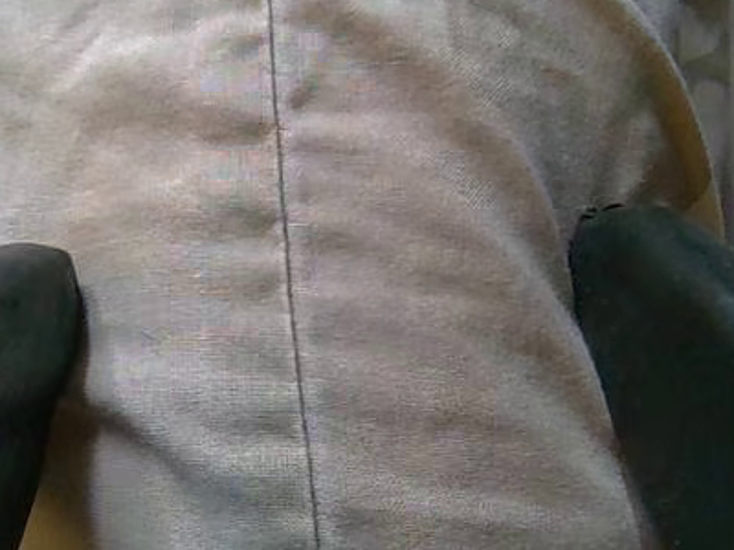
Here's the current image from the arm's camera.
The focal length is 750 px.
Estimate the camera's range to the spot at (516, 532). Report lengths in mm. 79 millimeters
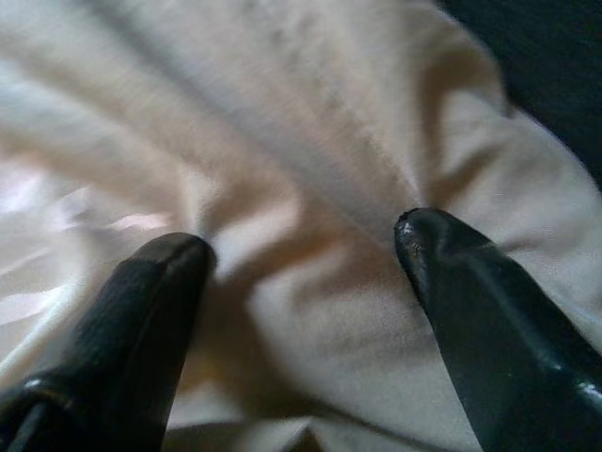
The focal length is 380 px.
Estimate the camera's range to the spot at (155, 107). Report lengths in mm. 94 millimeters
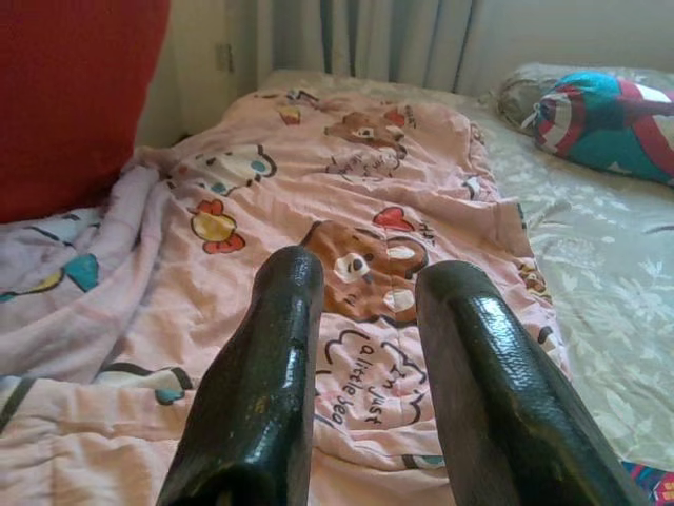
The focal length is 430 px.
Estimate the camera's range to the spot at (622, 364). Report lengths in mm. 540 millimeters
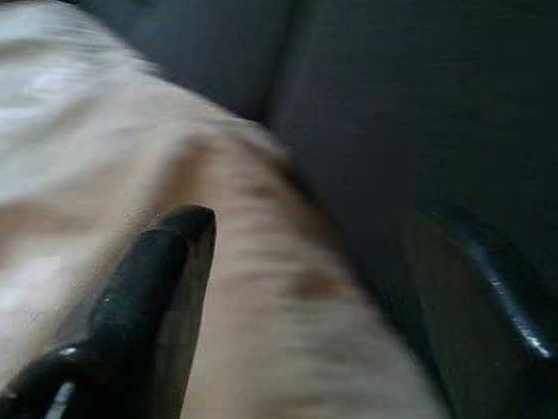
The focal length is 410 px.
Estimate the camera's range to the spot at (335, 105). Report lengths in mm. 236 millimeters
